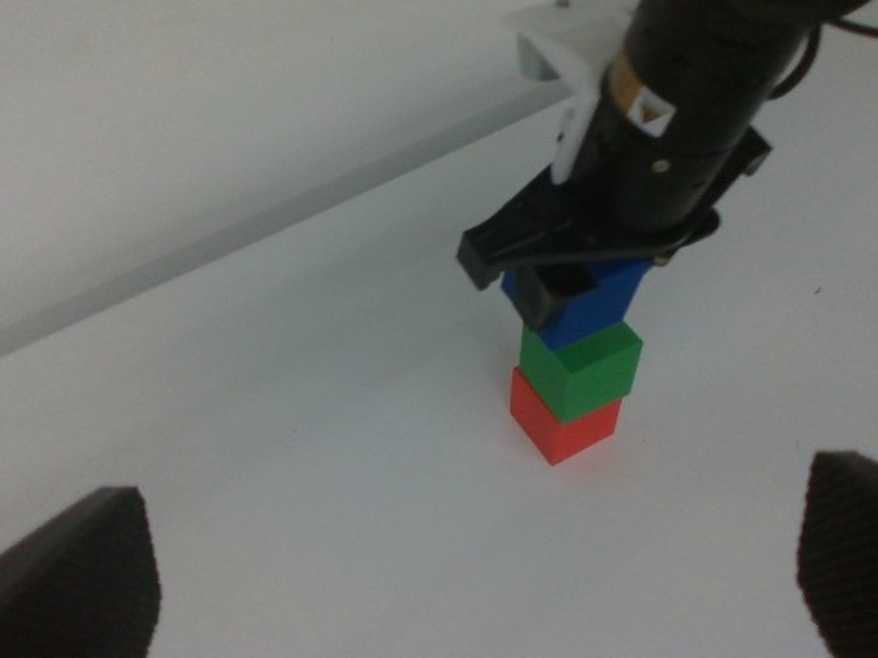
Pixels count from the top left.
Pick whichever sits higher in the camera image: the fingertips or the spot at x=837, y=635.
the fingertips
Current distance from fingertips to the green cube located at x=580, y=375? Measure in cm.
34cm
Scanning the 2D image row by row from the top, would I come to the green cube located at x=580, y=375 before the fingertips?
yes
